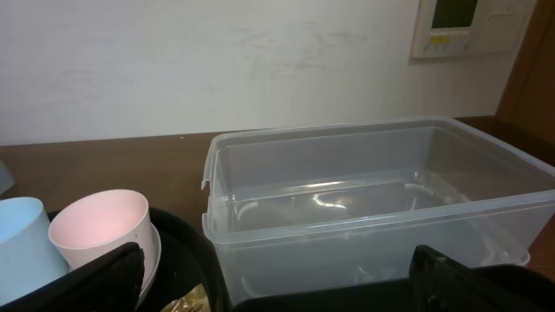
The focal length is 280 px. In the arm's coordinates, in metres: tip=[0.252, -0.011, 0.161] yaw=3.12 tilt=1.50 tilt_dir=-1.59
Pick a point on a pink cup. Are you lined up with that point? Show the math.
Pink cup: at (105, 221)
Going straight down, the gripper lands: below the picture
Error right in the picture ≈ -0.168 m
Error up in the picture ≈ 0.136 m
Picture right, in the arm's axes = (cos(yaw), sin(yaw)) = (cos(3.12), sin(3.12)) = (-1.000, 0.022)
Picture up, in the arm's axes = (-sin(yaw), cos(yaw)) = (-0.022, -1.000)
Move = error right * picture right + error up * picture up = -0.168 * (-1.000, 0.022) + 0.136 * (-0.022, -1.000) = (0.165, -0.140) m
Goal = tip + move = (0.252, -0.011) + (0.165, -0.140) = (0.417, -0.151) m
Length of the move = sqrt(0.165^2 + (-0.140)^2) = 0.216 m
Lined up (within 0.02 m)? 0.216 >= 0.02, so no
